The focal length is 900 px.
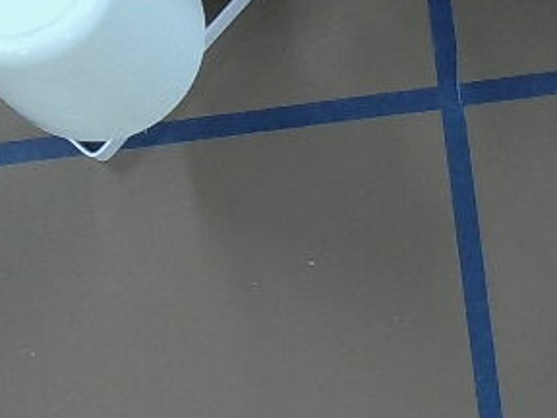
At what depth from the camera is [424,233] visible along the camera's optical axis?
14.97 inches

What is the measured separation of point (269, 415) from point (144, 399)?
5.5 cm

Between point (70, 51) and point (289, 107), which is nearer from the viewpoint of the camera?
point (70, 51)

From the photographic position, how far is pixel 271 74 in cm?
39.2

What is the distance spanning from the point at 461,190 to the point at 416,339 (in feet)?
0.216

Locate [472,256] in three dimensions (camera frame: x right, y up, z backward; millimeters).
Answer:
(82, -20, -378)

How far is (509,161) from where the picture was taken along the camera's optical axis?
379 millimetres

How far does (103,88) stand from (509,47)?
192 mm

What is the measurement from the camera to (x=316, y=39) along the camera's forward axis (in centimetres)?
39.1

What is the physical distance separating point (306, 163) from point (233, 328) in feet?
0.254

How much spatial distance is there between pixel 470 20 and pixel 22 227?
0.698ft

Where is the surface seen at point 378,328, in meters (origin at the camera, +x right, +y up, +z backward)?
(0.042, -0.051, -0.379)

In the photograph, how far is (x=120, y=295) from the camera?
0.391m

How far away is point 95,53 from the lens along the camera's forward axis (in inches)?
9.71

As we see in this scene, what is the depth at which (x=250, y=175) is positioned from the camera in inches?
15.32

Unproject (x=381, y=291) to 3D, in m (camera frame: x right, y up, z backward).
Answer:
(0.044, -0.035, -0.380)

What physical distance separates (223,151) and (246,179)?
0.015 metres

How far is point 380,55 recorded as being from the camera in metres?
0.388

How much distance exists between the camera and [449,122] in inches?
15.08

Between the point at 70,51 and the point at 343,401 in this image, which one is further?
the point at 343,401
